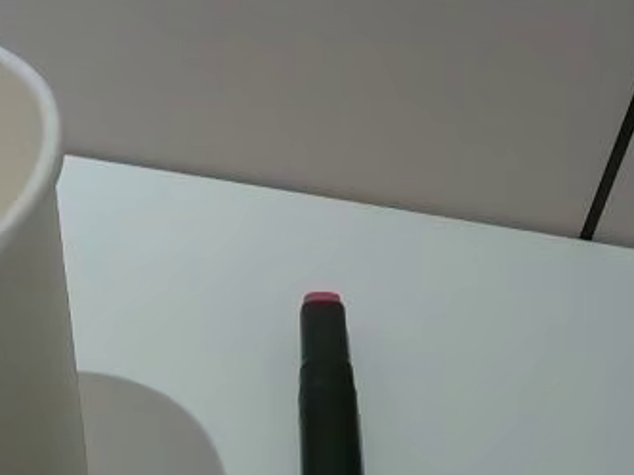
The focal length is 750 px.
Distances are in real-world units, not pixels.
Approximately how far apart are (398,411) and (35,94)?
142mm

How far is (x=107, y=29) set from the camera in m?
0.270

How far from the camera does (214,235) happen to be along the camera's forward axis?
0.863ft

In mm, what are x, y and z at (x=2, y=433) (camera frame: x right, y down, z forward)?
(-47, 30, 111)

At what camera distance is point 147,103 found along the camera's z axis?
28.6cm

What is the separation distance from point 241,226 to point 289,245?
1.9 centimetres

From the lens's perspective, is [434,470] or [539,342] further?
[539,342]

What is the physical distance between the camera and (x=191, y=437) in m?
0.206

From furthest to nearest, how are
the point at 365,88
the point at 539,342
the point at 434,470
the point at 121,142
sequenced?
the point at 121,142
the point at 365,88
the point at 539,342
the point at 434,470

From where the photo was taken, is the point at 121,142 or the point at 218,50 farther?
the point at 121,142

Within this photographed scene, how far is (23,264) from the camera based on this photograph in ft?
0.333

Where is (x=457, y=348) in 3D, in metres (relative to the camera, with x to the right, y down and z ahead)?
(0.044, 0.035, 0.234)

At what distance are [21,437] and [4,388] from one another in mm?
14

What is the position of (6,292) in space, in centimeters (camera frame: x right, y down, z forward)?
(-4.1, 0.7, 10.0)

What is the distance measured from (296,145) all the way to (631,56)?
116mm

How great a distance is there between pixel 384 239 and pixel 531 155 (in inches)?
2.31

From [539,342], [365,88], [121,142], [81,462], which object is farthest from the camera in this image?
[121,142]

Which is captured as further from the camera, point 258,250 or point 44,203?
point 258,250

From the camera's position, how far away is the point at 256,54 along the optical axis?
0.868 ft

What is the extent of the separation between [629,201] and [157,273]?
0.547 ft

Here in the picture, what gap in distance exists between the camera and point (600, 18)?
233 millimetres

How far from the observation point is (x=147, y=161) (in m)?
0.301

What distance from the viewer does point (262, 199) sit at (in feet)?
0.910
